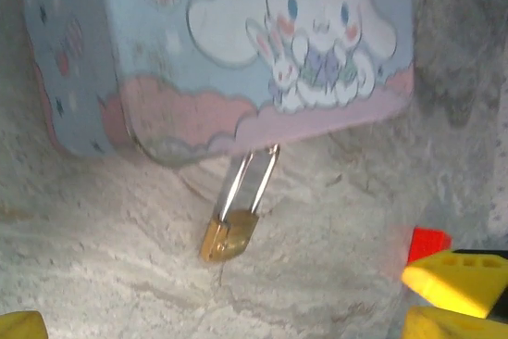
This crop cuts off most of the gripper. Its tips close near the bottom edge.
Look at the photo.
how far r the fingers from the padlock
No need to be exact. -> 0.10 meters
